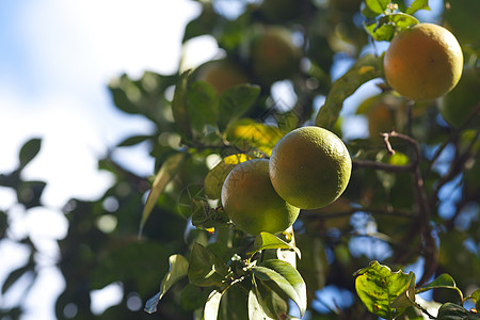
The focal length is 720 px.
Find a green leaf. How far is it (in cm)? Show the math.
Position in the image: (161, 184)
Opposite edges: (139, 234), (180, 153)
Span in the image = √((180 − 139)² + (234 − 153)²) = 91 px
Real span ≈ 9.4 cm
Distance from the camera = focal length × real span / span in the image = 720 × 9.4 / 91 = 74.4 cm
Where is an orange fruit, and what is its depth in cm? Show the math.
Position in the image: (309, 168)
Opposite edges: (286, 200), (334, 133)
Span in the image = √((334 − 286)² + (200 − 133)²) = 82 px
Real span ≈ 6.7 cm
Distance from the camera = focal length × real span / span in the image = 720 × 6.7 / 82 = 58.8 cm
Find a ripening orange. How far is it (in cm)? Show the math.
Position in the image: (424, 62)
Opposite edges: (387, 80), (459, 44)
Span in the image = √((459 − 387)² + (80 − 44)²) = 80 px
Real span ≈ 7.5 cm
Distance from the camera = focal length × real span / span in the image = 720 × 7.5 / 80 = 67.5 cm
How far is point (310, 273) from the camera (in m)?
0.87
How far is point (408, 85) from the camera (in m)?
0.69
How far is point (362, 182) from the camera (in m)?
0.98
